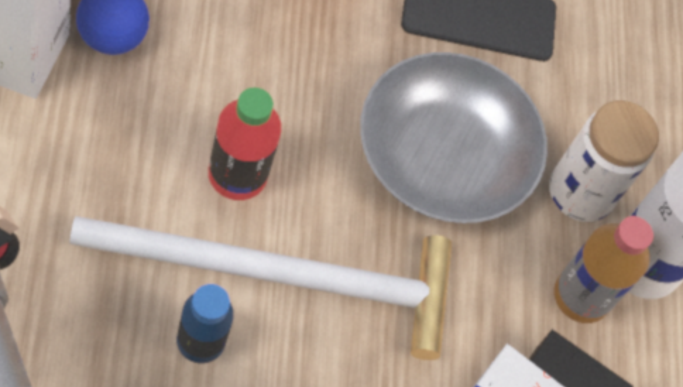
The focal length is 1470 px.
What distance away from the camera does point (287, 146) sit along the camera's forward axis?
1376 mm

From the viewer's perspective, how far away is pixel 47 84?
1.361m

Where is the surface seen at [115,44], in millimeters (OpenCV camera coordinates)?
(-206, -135, 1344)

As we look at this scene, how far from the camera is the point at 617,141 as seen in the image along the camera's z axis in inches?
50.67

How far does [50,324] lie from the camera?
4.147 feet

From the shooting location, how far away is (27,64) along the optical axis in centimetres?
130.0

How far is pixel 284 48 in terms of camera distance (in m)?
1.421

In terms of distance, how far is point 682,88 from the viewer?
148.2 centimetres

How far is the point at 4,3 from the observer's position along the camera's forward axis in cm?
122.3

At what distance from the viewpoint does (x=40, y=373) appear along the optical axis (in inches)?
48.99
